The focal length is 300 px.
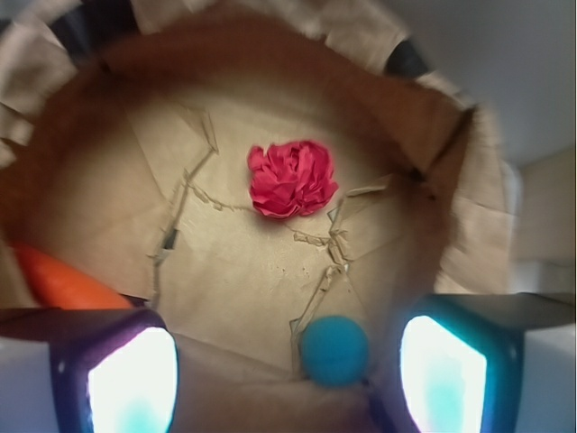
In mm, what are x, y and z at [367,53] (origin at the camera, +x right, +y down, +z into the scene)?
(42, -75, 130)

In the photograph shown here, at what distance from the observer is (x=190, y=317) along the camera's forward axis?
0.20 m

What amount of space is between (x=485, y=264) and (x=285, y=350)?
133mm

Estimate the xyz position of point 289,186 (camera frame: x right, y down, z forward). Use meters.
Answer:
(0.009, -0.020, 0.170)

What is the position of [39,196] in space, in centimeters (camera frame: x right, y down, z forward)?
(-16.3, -1.7, 19.6)

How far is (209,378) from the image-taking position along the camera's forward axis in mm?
189

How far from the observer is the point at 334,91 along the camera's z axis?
0.20 metres

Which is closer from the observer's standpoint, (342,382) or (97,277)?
(342,382)

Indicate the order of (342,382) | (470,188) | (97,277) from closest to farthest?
1. (470,188)
2. (342,382)
3. (97,277)

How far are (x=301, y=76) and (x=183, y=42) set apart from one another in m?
0.08

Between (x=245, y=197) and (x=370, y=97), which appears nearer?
(x=370, y=97)

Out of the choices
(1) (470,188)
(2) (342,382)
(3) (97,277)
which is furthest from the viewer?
(3) (97,277)

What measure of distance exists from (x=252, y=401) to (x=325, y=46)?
0.22 m

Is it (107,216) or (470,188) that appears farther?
(107,216)

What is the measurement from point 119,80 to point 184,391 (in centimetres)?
22.5

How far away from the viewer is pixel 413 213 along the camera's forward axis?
0.21 meters

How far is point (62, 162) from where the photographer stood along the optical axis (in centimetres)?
20.2

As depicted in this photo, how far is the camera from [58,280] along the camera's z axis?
176mm

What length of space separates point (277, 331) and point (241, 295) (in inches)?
1.34

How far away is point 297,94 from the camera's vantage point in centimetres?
21.4

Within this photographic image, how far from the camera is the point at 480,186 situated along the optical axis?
0.367ft

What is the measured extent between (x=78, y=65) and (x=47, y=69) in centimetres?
1.5

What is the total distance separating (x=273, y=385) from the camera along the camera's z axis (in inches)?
7.54
